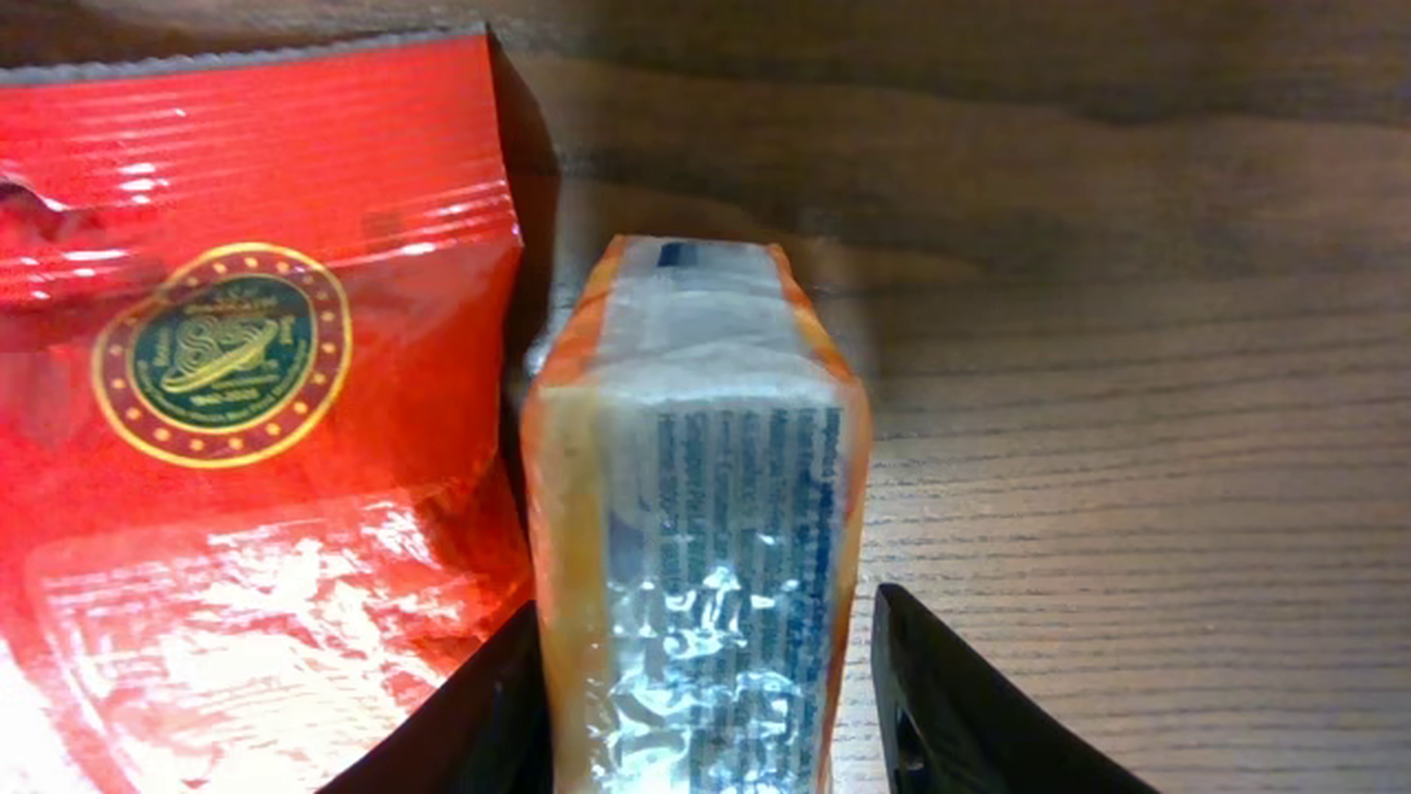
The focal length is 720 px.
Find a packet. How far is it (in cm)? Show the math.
Location: (704, 420)
Edges: (530, 514), (863, 514)
Size in the image = 863 - 530 = 333 px
True size ≈ 2.9 cm
Depth = focal length * true size / size in the image = 720 * 2.9 / 333 = 6.3 cm
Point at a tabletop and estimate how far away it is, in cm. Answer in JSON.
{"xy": [1147, 331], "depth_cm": 10.6}
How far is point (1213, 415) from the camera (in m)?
0.111
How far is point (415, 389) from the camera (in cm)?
8.6
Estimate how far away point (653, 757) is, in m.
0.069
